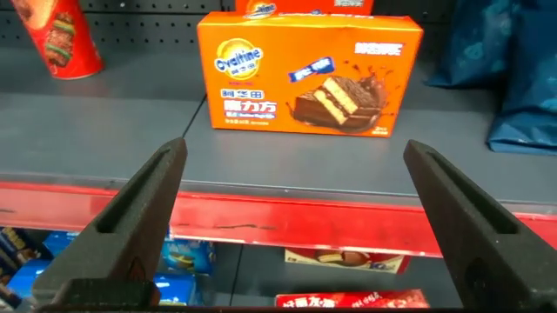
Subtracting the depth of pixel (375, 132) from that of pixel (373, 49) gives -46 mm.
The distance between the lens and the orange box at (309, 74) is 249 mm.
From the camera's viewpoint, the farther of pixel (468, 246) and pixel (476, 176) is pixel (476, 176).
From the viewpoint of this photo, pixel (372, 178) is 239 mm away.
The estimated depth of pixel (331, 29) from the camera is 225 mm.
